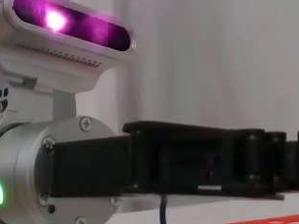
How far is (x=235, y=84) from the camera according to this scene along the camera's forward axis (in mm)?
1001

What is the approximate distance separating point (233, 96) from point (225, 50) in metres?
0.085

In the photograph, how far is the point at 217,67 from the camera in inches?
41.44

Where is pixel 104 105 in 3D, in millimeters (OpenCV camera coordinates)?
(-112, -16, 1440)

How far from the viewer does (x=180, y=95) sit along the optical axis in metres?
1.186

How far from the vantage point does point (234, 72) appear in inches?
39.56

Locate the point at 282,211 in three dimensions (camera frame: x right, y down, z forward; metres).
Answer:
(0.180, 0.135, 0.774)

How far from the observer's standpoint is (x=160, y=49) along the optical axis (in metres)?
1.260

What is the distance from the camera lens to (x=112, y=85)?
4.764 ft

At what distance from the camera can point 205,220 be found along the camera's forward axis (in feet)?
2.488

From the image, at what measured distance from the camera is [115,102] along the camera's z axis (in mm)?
1460

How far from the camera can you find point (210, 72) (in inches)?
42.49

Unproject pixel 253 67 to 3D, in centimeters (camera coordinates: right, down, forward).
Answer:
(17.4, -7.4, 94.5)
